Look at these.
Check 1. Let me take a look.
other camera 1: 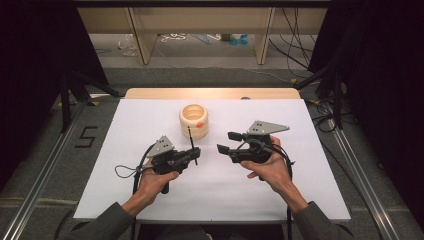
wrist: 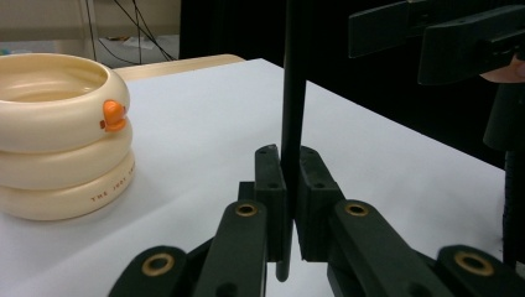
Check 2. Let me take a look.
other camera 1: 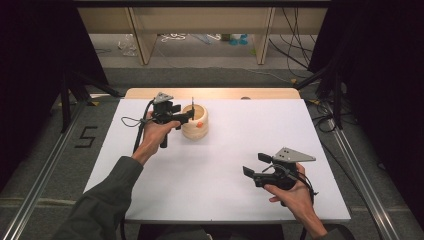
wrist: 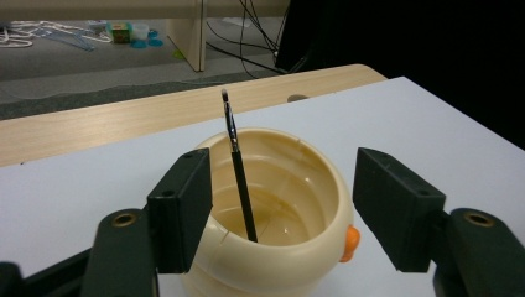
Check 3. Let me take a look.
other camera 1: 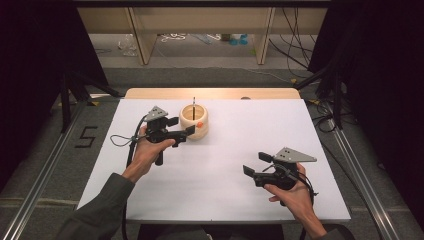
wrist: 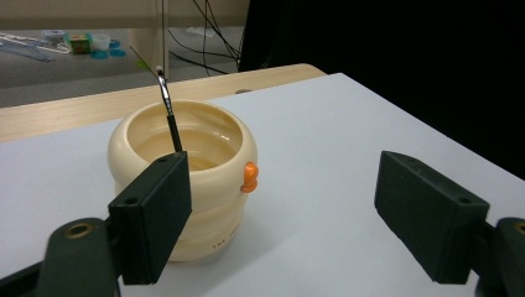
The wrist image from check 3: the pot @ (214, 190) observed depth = 16.5 cm
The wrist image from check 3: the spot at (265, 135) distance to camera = 37.1 cm
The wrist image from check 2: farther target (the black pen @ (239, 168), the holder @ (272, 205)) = The holder
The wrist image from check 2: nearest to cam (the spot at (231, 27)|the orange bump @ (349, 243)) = The orange bump @ (349, 243)
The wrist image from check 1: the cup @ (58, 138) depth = 16.0 cm
